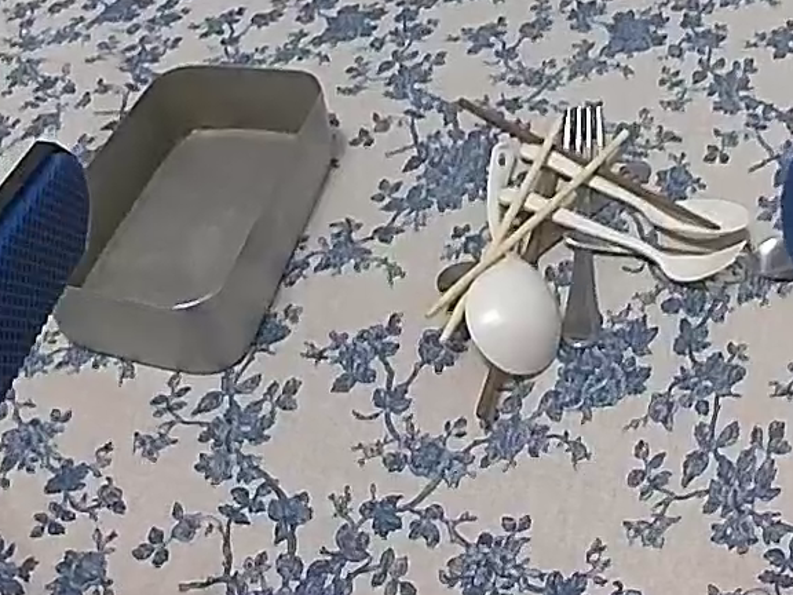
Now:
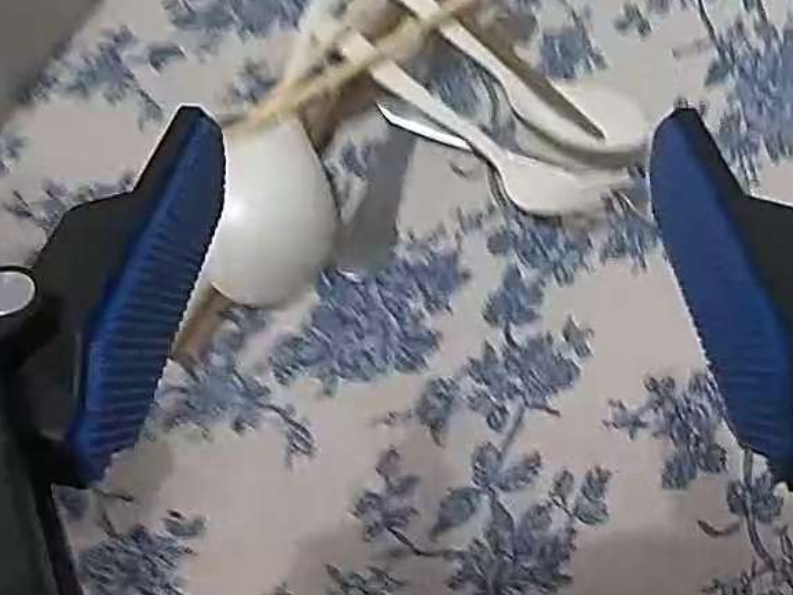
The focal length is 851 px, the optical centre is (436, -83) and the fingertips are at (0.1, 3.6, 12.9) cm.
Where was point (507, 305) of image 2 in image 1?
[687, 341]
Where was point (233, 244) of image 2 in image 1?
[498, 339]
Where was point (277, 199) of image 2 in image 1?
[522, 306]
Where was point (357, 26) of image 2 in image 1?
[533, 190]
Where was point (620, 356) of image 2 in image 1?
[768, 355]
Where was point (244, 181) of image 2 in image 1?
[491, 299]
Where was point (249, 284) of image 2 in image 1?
[519, 363]
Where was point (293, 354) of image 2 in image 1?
[556, 401]
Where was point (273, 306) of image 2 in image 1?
[535, 374]
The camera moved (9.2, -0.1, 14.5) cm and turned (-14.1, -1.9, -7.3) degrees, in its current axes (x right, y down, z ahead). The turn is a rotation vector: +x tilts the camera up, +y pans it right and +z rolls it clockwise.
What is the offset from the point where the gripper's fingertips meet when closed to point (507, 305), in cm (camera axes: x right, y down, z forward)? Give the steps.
Match in image 1: (687, 341)
Lens distortion: too large to triangulate
Depth by eye ~ 26.3 cm
Right of the camera ~ 2.4 cm
Down from the camera ~ 13.0 cm
Offset = (right, down, depth) - fingertips = (2.4, 13.0, 26.3) - (0.1, 3.6, 12.9) = (2.3, 9.4, 13.4) cm
Between the fingers? no
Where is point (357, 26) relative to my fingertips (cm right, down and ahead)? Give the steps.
Match in image 1: (533, 190)
Lens distortion: small
Corrected for the turn = (533, 190) rotated by (14.1, 1.9, 7.3) degrees = (535, -16)
Parallax in x = 535 - 357 = 178 px
Pixels from centre = 535 - 436 = 99 px
Depth = (focal length * move right - pixels from centre * move ahead) / parallax = (851 * 9.2 - 99 * 14.5) / 178 = (7829.2 - 1435.5) / 178 = 6393.7 / 178 = 35.9 cm
Right of the camera = (x - centre x) * depth / focal length = (357 - 436) * 35.9 / 851 = -3.3 cm
Down from the camera = (y - centre y) * depth / focal length = (26 - (-83)) * 35.9 / 851 = 4.6 cm
Offset = (right, down, depth) - fingertips = (-3.3, 4.6, 35.9) - (0.1, 3.6, 12.9) = (-3.4, 1.0, 23.0) cm
Between the fingers? no
